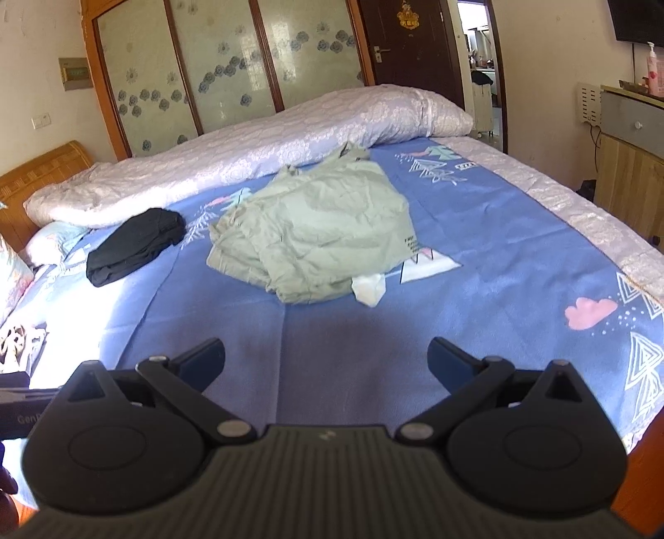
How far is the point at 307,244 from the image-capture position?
420 millimetres

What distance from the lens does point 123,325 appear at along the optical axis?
0.42m

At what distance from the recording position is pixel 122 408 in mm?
54

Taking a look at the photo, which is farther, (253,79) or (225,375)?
(253,79)

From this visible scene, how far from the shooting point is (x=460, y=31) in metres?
1.85

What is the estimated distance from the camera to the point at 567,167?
1.27 meters

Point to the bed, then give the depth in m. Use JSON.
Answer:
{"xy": [477, 265], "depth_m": 0.367}

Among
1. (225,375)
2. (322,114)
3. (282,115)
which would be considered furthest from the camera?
(282,115)

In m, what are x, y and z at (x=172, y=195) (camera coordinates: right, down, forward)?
(-0.515, -0.244, 0.875)

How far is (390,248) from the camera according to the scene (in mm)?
405

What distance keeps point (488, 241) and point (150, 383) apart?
1.439 ft

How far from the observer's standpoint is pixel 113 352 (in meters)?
0.37

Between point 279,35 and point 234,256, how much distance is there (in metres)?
2.07

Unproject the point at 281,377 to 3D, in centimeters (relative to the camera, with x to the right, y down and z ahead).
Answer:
(-5.4, 10.9, 30.2)

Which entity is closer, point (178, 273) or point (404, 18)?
point (178, 273)

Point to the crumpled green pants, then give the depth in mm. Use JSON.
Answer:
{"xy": [316, 232], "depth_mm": 430}

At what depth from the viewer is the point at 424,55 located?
76.44 inches

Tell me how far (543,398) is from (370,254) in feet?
1.12

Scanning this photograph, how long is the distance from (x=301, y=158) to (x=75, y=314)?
72.6cm
